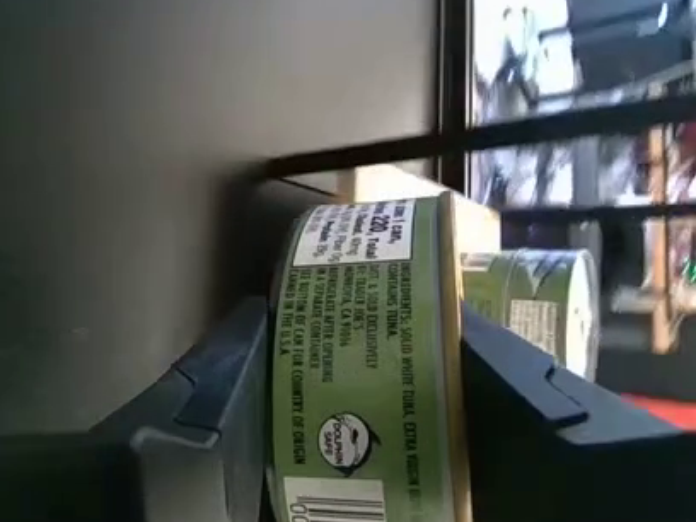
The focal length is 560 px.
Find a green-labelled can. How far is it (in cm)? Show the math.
Pixel: (359, 478)
Endpoints: (273, 372), (444, 364)
Size in pixels = sqrt((444 - 273)^2 + (372 - 364)^2) = 171 px
Physical size ≈ 2.7 cm
Distance from the camera = focal length * physical size / size in pixels = 560 * 2.7 / 171 = 8.8 cm
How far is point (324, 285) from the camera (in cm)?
9.5
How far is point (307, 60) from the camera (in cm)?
29.1
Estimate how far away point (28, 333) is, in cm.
16.7
